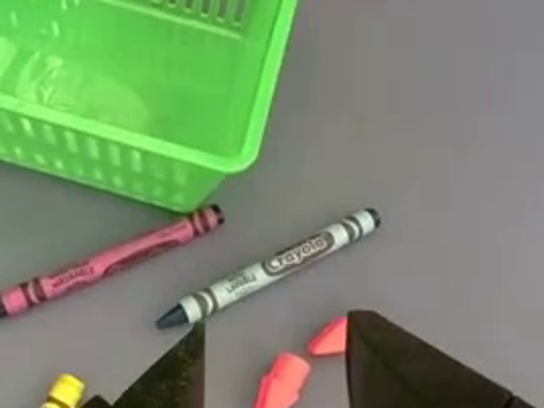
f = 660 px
Query: distance camera the grey-green crayon at (268, 266)
Result: 0.226 meters.
Query: distance camera the magenta crayon at (92, 268)
Result: 0.212 meters.
Query: distance camera the spot at (392, 70)
Result: 0.289 meters.
Query: distance camera the spot at (31, 15)
Result: 0.260 meters.
Query: distance camera the spot at (494, 108)
Result: 0.290 meters.
Query: distance camera the spot at (337, 360)
Result: 0.223 meters.
Query: Find the distance between the spot at (303, 279) and the camera.
Result: 0.235 meters.
